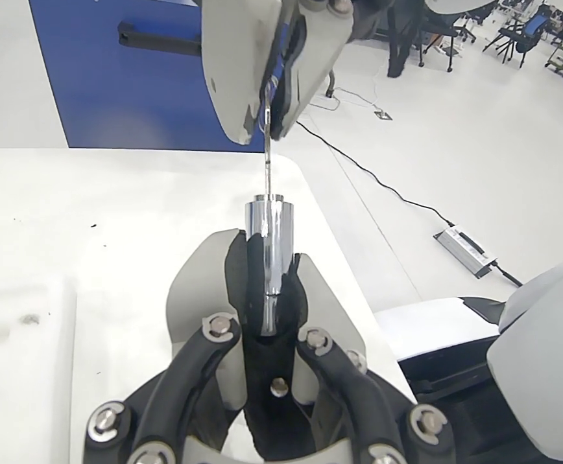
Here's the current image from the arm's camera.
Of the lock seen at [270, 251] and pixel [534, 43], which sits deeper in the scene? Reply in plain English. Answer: Pixel [534, 43], I'd say.
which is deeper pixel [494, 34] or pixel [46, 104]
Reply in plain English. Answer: I'd go with pixel [494, 34].
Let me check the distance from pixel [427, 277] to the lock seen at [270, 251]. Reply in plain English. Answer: Looks like 145 centimeters.
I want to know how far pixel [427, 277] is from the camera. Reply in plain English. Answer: Pixel [427, 277] sits about 140 centimeters away.
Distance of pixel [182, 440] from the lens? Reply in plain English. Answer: I'd say 6 centimeters.
